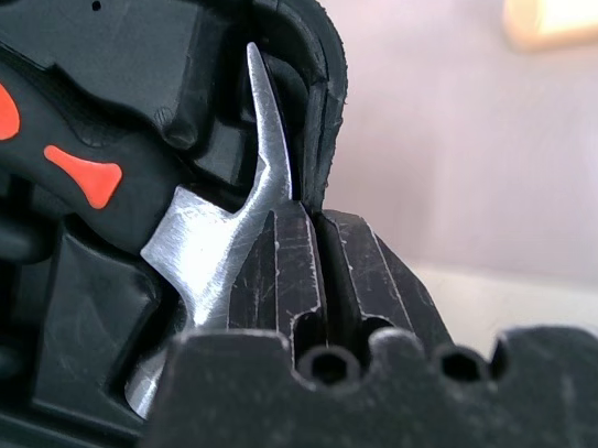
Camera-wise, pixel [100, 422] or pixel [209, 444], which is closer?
pixel [209, 444]
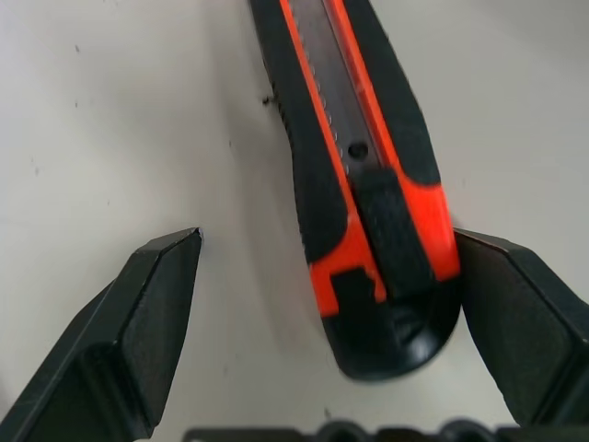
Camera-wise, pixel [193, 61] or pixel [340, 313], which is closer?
pixel [340, 313]
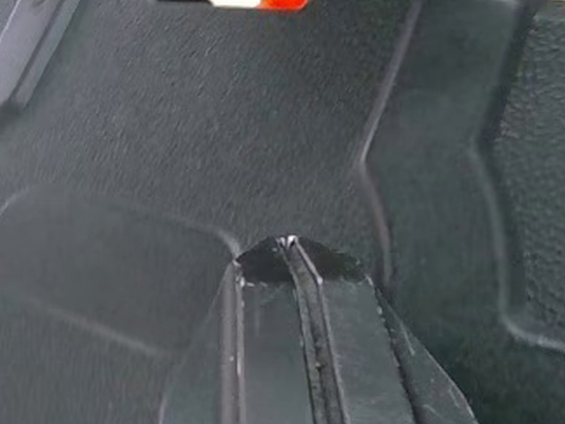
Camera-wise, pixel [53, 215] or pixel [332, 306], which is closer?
pixel [332, 306]
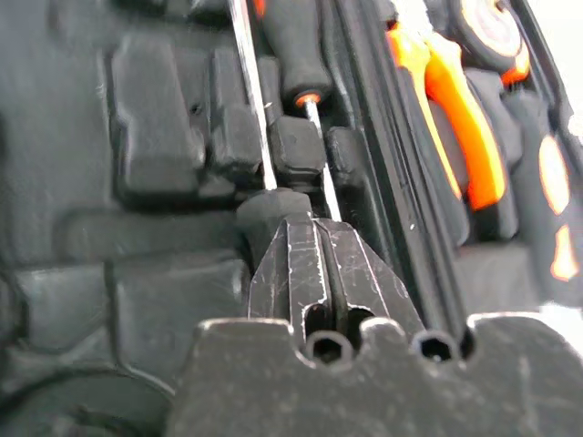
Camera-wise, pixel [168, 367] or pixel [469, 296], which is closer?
pixel [168, 367]
